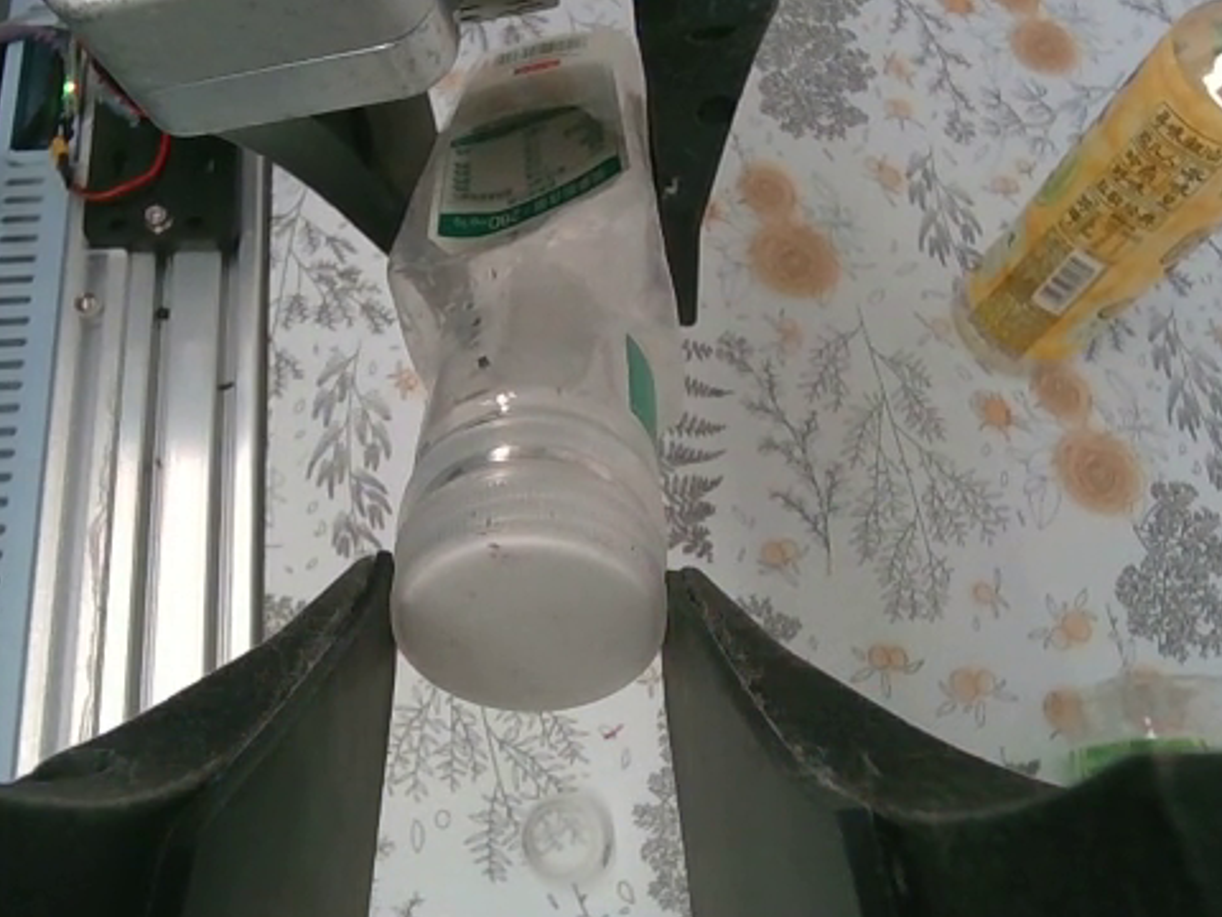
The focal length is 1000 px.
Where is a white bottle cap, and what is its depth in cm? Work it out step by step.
Location: (518, 615)
Endpoints: (393, 584), (663, 584)
Size in pixels = 663 - 393 = 270 px
True size ≈ 3.6 cm
Distance = focal length × true size / size in pixels = 1000 × 3.6 / 270 = 13.3 cm
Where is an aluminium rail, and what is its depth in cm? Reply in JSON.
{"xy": [105, 487], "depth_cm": 42.5}
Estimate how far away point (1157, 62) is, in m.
0.342
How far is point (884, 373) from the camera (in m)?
0.475
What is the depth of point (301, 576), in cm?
41.6
